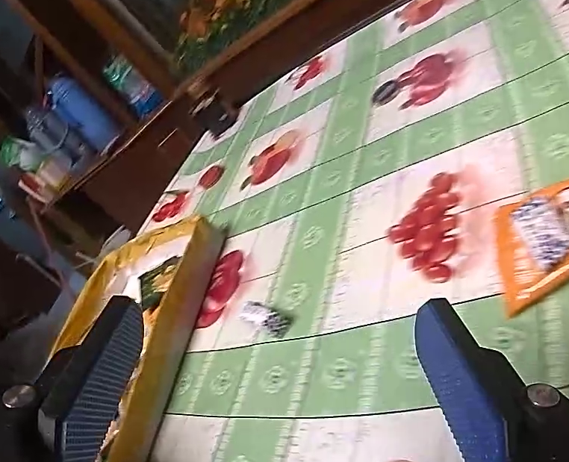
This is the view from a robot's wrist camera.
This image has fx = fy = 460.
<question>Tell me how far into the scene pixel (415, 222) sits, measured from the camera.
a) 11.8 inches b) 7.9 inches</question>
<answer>a) 11.8 inches</answer>
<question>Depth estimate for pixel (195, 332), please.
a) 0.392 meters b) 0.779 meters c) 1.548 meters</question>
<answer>a) 0.392 meters</answer>
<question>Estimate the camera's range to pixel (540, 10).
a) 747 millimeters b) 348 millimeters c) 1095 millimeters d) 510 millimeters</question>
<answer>b) 348 millimeters</answer>
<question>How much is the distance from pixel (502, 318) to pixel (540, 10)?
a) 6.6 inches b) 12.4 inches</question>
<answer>b) 12.4 inches</answer>
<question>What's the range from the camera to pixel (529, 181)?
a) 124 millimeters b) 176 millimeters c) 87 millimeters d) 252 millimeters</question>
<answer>d) 252 millimeters</answer>
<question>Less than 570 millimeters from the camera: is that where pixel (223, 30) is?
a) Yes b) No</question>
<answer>b) No</answer>
